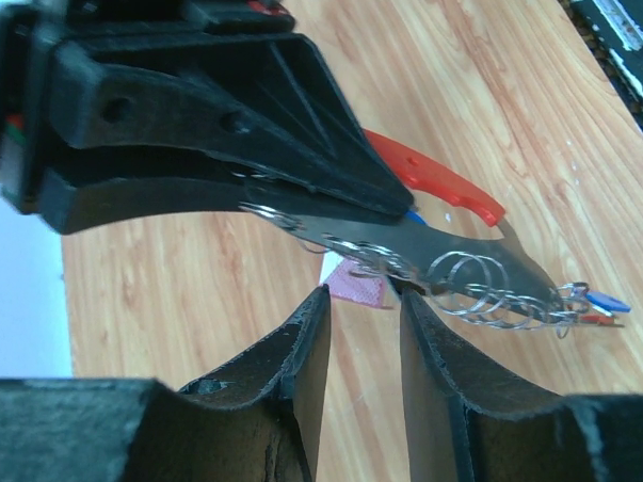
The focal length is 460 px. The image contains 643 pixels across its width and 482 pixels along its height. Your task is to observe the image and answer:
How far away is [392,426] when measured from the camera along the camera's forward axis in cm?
34.7

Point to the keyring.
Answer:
(480, 271)

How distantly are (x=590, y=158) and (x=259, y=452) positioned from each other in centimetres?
30.5

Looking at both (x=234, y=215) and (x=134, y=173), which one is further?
(x=234, y=215)

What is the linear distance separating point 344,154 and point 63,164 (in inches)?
3.52

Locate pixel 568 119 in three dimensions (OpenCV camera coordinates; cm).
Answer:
(16.8, -8.2, 29.6)

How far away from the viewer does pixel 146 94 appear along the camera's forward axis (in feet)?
0.386

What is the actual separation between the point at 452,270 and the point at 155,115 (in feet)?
0.361

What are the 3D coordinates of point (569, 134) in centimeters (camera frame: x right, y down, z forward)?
(16.7, -7.2, 29.4)

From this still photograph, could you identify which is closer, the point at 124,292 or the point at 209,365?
the point at 209,365

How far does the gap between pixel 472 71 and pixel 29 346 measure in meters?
0.656

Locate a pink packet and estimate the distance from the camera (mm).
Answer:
(357, 287), 359 mm

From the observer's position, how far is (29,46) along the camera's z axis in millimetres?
118

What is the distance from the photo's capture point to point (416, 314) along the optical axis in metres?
0.118

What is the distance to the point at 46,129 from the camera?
0.123 m

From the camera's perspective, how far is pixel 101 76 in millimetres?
108

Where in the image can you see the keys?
(600, 302)

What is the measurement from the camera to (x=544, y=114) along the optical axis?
0.307 meters

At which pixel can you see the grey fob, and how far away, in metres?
[517, 268], 0.175 metres

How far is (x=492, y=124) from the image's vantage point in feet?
1.085

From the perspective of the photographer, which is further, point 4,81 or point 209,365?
point 209,365
